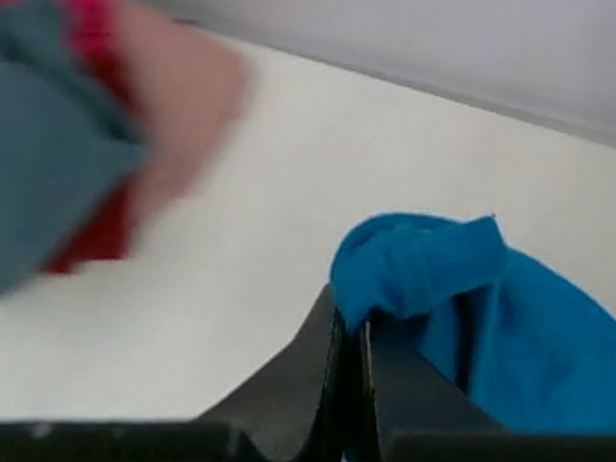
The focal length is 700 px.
Between the spot at pixel (189,20) and the spot at pixel (316,199), the greater distance from the camera belongs to the spot at pixel (189,20).
Between the spot at pixel (375,379) and the spot at pixel (570,22), the greater distance from the camera belongs to the spot at pixel (570,22).
Between the spot at pixel (252,130) and the spot at pixel (288,382), the greater distance from the camera belongs to the spot at pixel (252,130).
Relative to the camera, the spot at pixel (189,75) sits at a depth of 0.62 m.
